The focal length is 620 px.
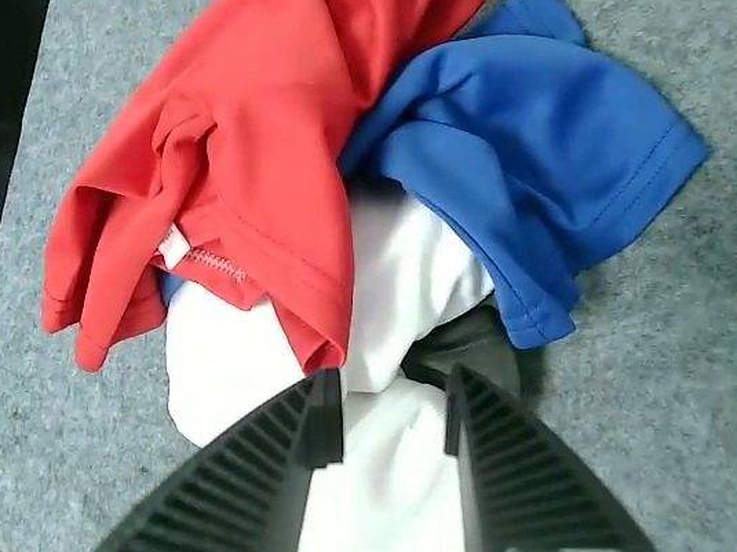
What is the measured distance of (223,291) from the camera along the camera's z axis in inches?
10.34

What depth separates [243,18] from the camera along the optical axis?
25.2cm

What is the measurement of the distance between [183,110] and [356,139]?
68mm

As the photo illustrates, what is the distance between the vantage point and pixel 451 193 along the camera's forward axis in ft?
0.742

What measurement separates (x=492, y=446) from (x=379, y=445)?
15.5 centimetres

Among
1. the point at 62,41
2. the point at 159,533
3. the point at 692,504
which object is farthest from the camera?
the point at 62,41

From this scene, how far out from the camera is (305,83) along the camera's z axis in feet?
0.719

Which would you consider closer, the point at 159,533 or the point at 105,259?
the point at 159,533

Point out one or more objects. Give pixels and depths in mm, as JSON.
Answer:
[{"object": "red shirt", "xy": [255, 127], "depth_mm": 215}, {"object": "white shirt", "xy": [394, 500], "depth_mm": 250}, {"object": "blue shirt", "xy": [546, 141], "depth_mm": 258}, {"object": "dark garment", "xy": [470, 347], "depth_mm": 256}]

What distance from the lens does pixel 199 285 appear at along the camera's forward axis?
0.284m

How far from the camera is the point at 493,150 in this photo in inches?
9.50

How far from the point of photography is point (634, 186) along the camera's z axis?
25.6 centimetres

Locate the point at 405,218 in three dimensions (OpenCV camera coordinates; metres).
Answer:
(0.014, -0.022, 0.232)

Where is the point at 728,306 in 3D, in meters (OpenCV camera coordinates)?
(0.142, 0.012, 0.244)

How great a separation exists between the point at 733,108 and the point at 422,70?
0.128 meters

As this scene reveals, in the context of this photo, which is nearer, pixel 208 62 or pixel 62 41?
pixel 208 62

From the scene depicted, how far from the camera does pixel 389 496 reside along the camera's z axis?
249 millimetres

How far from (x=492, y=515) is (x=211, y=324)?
0.208 m
